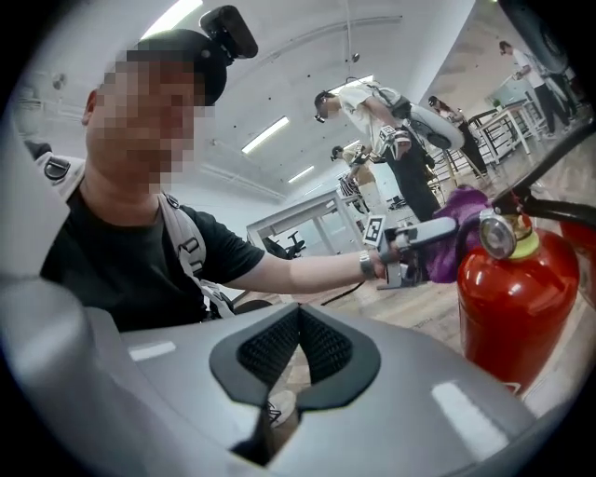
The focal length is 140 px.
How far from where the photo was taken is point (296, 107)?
300.5 centimetres

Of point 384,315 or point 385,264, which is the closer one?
point 385,264

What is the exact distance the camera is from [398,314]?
503 millimetres

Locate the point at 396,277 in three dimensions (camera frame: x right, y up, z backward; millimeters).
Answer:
(174, -78, -225)

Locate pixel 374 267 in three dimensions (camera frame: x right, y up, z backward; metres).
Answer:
(0.159, -0.072, -0.282)

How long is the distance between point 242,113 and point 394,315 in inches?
160.48

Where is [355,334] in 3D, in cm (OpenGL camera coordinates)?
(2.8, -5.2, -6.2)

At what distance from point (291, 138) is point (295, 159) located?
1.321 metres

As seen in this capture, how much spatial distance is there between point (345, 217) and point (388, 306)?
0.764m

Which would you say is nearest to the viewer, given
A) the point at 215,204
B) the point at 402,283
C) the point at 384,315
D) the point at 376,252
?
the point at 402,283

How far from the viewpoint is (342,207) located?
45.11 inches

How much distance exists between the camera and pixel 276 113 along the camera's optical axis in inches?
114.98

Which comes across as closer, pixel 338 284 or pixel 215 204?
pixel 338 284

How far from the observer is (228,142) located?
3030 millimetres

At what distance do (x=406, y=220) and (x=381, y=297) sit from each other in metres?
1.749

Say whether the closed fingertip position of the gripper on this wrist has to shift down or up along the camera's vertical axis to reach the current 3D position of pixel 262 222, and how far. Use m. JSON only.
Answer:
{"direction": "up", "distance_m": 0.136}

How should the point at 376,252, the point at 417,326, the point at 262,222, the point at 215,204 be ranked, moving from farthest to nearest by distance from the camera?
the point at 215,204 > the point at 262,222 > the point at 417,326 > the point at 376,252

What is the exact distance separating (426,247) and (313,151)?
6.239m

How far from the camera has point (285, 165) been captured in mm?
5589

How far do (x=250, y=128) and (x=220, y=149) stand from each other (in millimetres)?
965

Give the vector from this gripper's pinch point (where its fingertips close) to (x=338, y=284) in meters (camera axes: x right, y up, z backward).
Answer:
(0.095, -0.067, -0.215)

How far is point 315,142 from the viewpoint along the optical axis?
16.374 ft

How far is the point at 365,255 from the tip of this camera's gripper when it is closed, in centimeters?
24.8

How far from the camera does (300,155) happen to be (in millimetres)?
5395

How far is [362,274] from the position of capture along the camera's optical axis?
0.984 ft

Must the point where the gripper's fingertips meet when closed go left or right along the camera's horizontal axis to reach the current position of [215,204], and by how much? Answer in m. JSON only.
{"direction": "left", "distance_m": 2.098}
